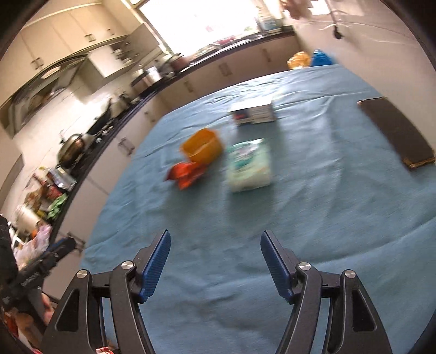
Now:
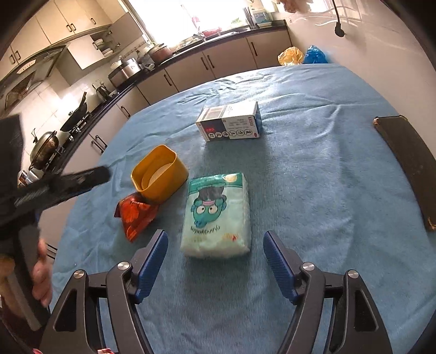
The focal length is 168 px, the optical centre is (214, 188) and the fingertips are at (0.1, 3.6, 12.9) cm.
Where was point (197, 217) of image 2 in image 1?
[236, 163]
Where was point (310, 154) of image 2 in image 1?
[310, 127]
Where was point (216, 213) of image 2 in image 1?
[249, 159]
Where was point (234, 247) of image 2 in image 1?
[263, 176]
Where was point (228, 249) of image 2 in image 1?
[259, 178]
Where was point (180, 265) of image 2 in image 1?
[224, 199]
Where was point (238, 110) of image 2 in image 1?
[259, 102]
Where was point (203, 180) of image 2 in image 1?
[238, 144]
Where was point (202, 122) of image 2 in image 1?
[233, 112]
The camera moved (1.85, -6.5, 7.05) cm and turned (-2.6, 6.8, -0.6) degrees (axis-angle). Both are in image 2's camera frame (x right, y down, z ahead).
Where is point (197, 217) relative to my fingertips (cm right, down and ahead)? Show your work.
In image 1: (236, 163)
Lens distortion: small
Without the rotation = (236, 163) rotated by (2.6, -6.8, 0.6) degrees = (216, 156)
Parallax in y = 156 − 217 = -61 px
Pixels from centre = 156 − 188 = -32 px
Depth = (focal length × move down − pixels from centre × move ahead) ÷ parallax = (168 × (-6.5) − (-32) × 7.05) ÷ (-61) = (-1092 − (-225.6)) ÷ (-61) = -866.4 ÷ (-61) = 14.2 cm
Right of the camera = (x − centre x) × depth ÷ focal length = (197 − 214) × 14.2 ÷ 168 = -1.4 cm
Down from the camera = (y − centre y) × depth ÷ focal length = (217 − 188) × 14.2 ÷ 168 = 2.5 cm
From the fingertips = (right, down, depth) − fingertips = (-1.4, 2.5, 14.2) − (0.1, 3.6, 12.9) = (-1.5, -1.1, 1.3) cm
Between the fingers? no
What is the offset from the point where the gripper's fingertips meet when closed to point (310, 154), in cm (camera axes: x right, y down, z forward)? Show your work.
In image 1: (310, 127)
Lens distortion: too large to triangulate
Depth ≈ 15.4 cm
Right of the camera ≈ 10.1 cm
Down from the camera ≈ -3.6 cm
From the fingertips = (right, down, depth) − fingertips = (10.1, -3.6, 15.4) − (0.1, 3.6, 12.9) = (10.0, -7.2, 2.5) cm
Between the fingers? no
